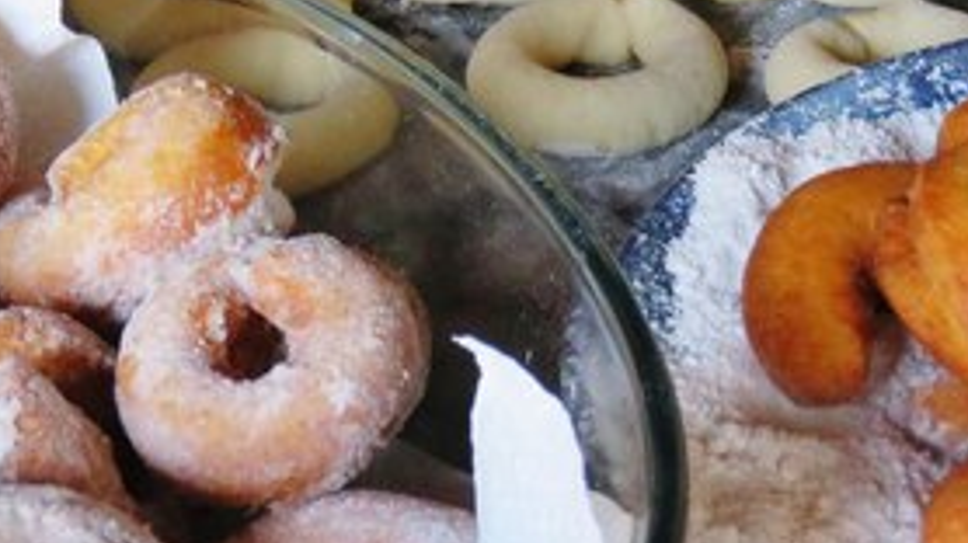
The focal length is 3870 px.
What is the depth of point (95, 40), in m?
0.828
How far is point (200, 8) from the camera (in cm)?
81.9
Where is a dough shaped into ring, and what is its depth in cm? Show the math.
Location: (297, 99)
Opposite edges: (186, 40), (384, 151)
Apparent size = √((384 - 186)² + (151 - 40)²) = 227 px
Real size ≈ 4.7 cm
Distance = focal length · real size / apparent size = 3870 · 4.7 / 227 = 80.1 cm
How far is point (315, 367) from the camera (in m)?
0.730
